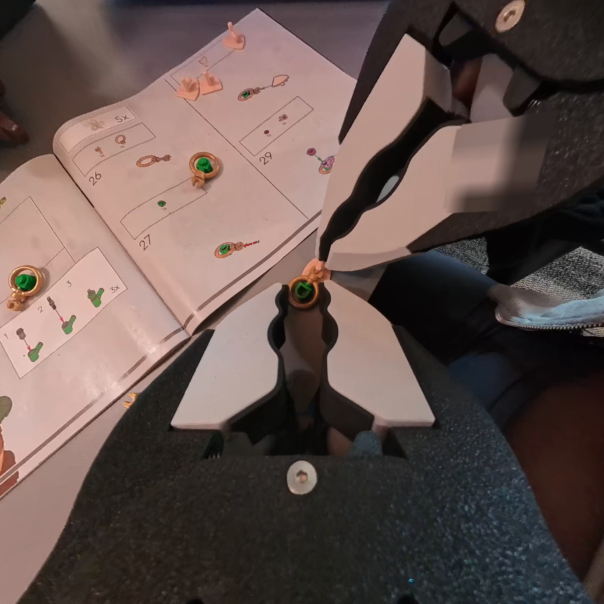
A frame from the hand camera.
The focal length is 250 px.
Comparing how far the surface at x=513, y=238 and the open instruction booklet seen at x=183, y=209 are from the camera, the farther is the surface at x=513, y=238.
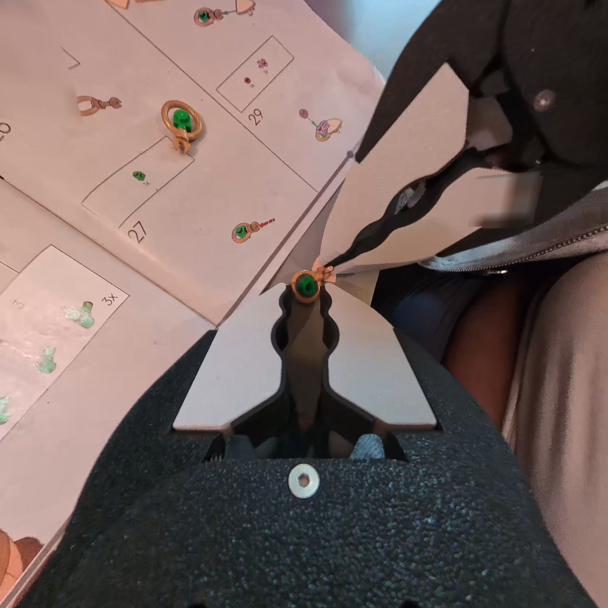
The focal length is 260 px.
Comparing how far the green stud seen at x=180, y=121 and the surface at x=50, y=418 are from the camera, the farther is the green stud seen at x=180, y=121.
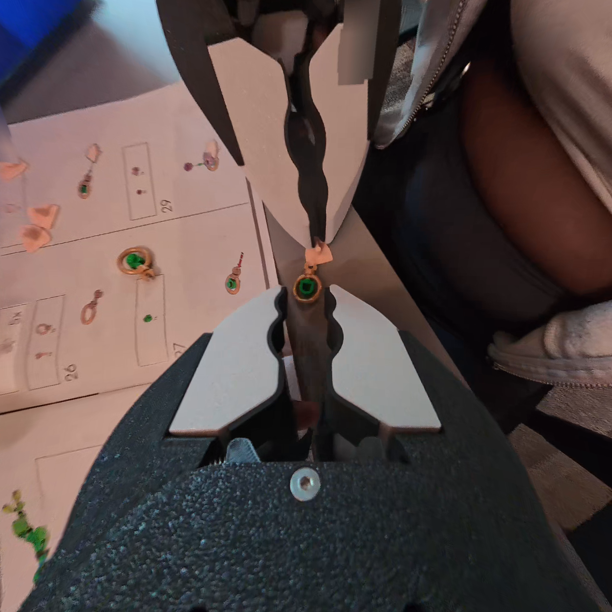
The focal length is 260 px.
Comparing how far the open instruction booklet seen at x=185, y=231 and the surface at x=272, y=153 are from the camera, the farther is the open instruction booklet seen at x=185, y=231.
